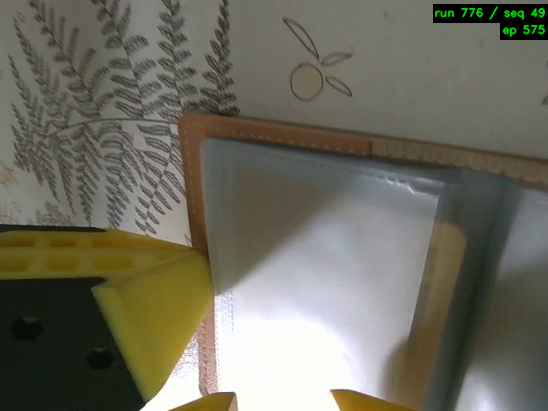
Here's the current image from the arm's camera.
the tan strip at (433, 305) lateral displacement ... Right by 3.2 centimetres
